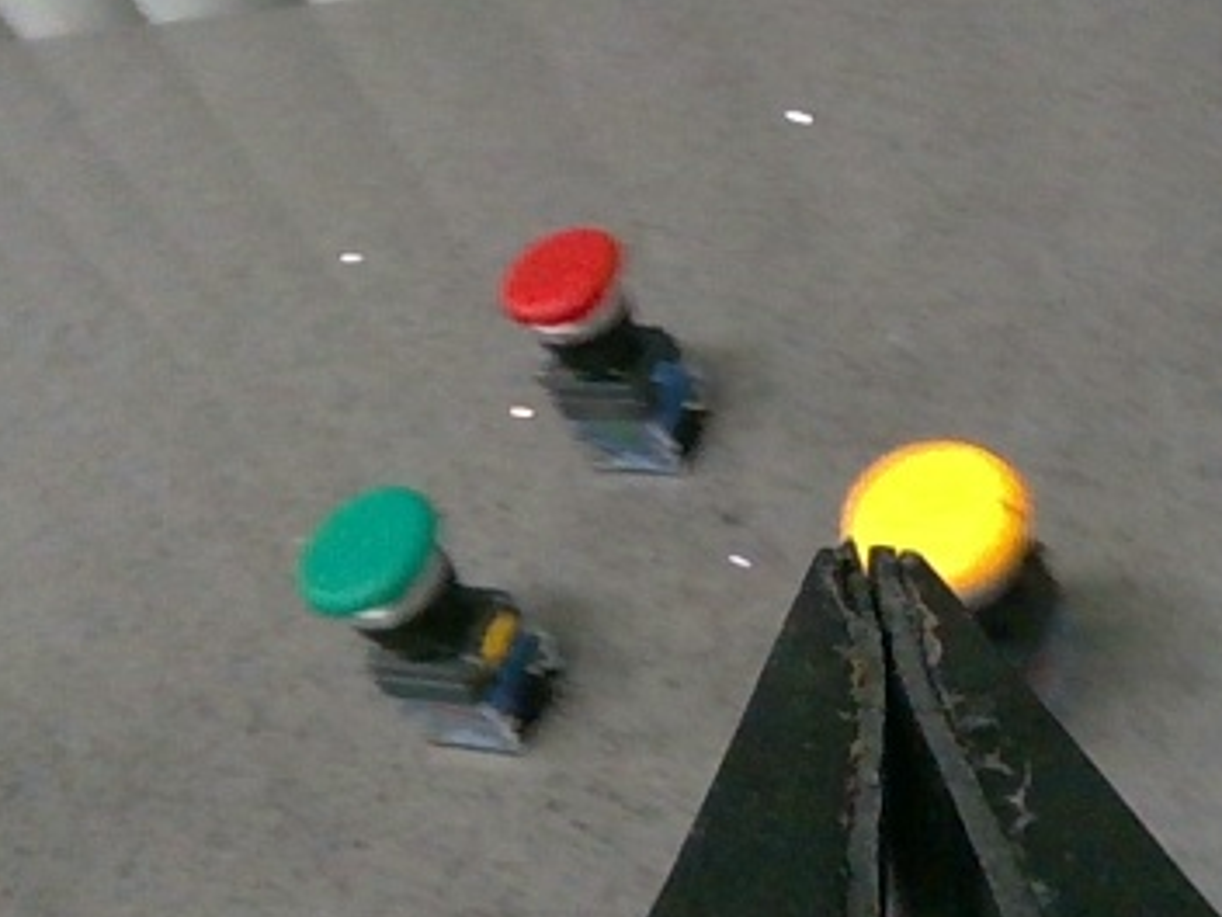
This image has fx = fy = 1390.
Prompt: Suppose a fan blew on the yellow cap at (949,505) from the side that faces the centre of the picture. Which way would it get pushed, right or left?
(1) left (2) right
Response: 2

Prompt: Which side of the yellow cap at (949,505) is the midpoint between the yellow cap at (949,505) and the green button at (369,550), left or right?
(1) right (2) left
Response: 2

